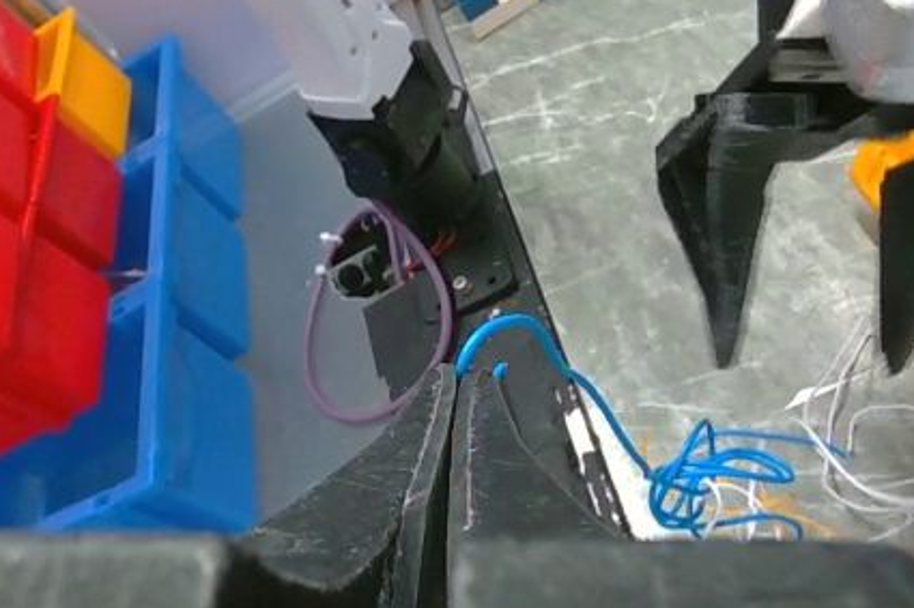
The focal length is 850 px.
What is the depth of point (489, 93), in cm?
70.1
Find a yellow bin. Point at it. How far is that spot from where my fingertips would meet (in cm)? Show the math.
Where the fingertips would meet: at (460, 383), depth ≈ 14.9 cm
Yellow bin: at (76, 69), depth ≈ 65.4 cm
Forward = object depth - fingertip depth = 65.4 - 14.9 = 50.5 cm
Right of the fingertips ≈ -31.8 cm
Down from the fingertips ≈ -18.1 cm
Distance = √(forward² + right² + down²) = √(50.5² + (-31.8)² + (-18.1)²) = 62.4 cm
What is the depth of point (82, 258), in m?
0.576
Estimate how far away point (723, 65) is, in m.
0.600
